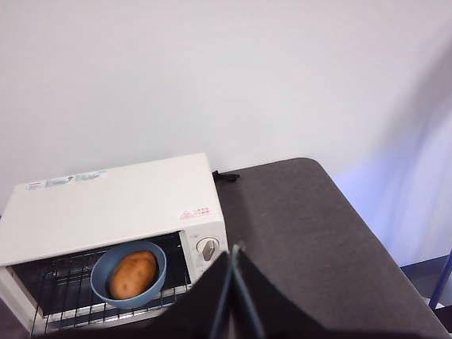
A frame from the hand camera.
Teleop here, how wide is the potato so I can set the jaws (cm)? Return JSON. Answer: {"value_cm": 6.8}
Let me know the depth of the blue bowl. (Unit: cm) Return JSON. Answer: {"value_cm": 59.4}
